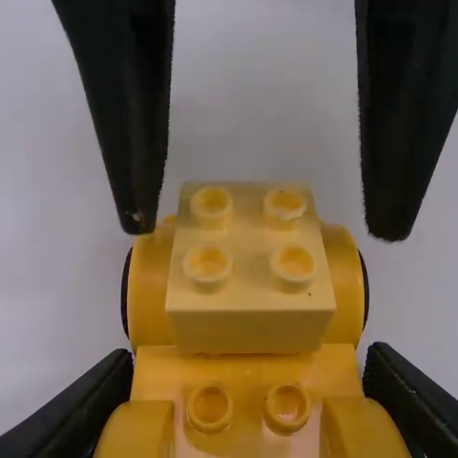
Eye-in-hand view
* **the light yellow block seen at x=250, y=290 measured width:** 1.3 inches
